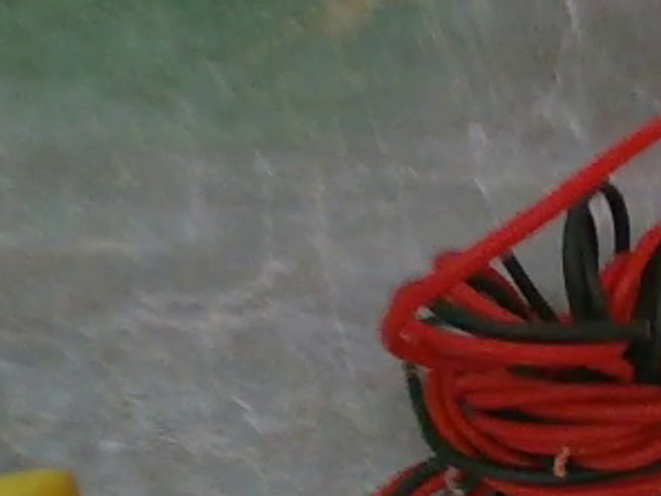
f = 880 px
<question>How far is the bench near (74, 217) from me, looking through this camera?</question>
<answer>25.3 cm</answer>
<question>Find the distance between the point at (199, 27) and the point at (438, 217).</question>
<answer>8.8 cm</answer>
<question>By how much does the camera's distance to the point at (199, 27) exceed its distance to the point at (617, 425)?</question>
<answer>10.1 cm</answer>
